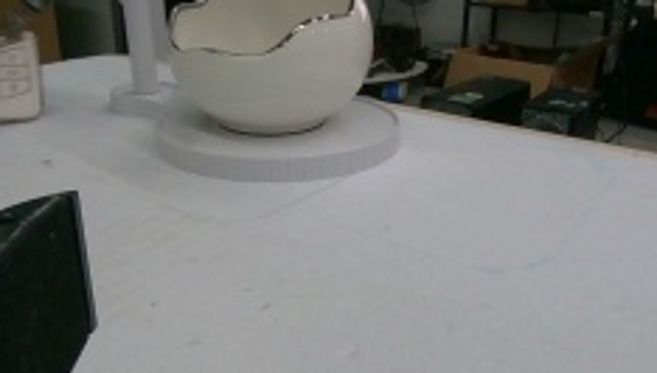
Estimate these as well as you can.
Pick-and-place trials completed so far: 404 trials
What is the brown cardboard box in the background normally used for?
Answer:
It is normally used for storing or shipping things.
Distance of the spot at (x=12, y=74) from the lens? Use a full sentence.
Answer:
Relative to the camera, the spot at (x=12, y=74) sits at a depth of 45.5 centimeters.
Are the camera and the spot at pixel (x=655, y=49) separated by more than 100 centimeters? Return a boolean.
Answer:
True
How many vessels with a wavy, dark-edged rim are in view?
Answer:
Just one.
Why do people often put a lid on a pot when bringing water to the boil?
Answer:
A lid traps heat and steam, so the water boils sooner.
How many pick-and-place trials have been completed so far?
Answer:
404 trials.
Along the viewing direction, how far away is the spot at pixel (x=411, y=276)? Use a full sentence.
Answer:
The z-distance from the camera to the spot at pixel (x=411, y=276) is 26.0 centimeters.
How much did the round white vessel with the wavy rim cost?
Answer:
The photo doesn't show its price, so I can't tell.
